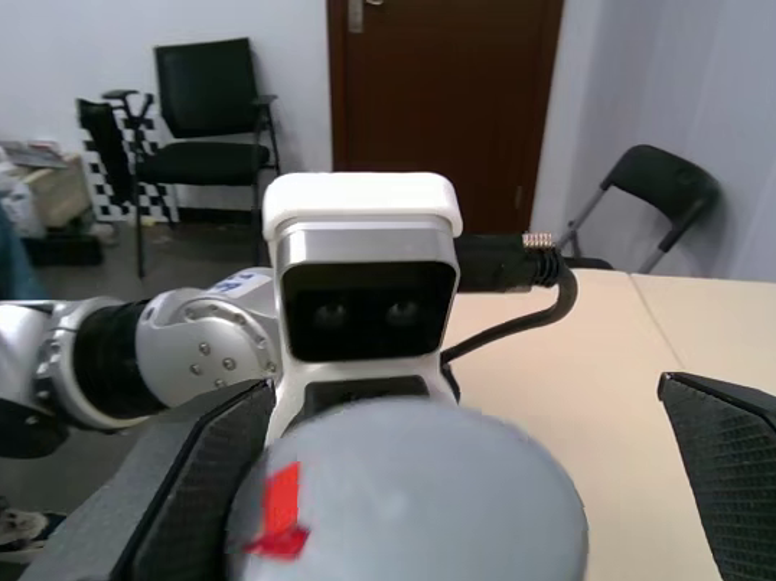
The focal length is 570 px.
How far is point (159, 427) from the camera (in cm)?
7.2
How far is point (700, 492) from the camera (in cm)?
8.9
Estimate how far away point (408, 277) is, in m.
0.130
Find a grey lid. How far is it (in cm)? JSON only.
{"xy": [440, 565], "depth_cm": 6.6}
